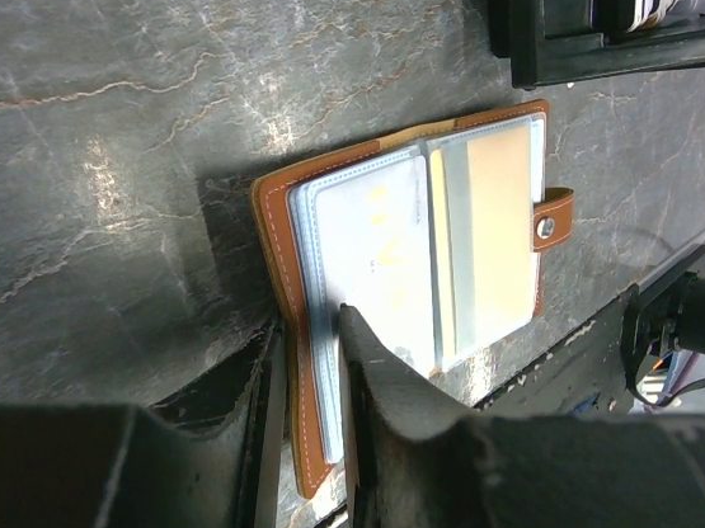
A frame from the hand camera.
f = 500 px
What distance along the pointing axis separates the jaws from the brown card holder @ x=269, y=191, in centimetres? 1.7 centimetres
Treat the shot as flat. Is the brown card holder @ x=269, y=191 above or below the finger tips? above
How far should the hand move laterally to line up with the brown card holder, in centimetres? 1.1 centimetres to the left
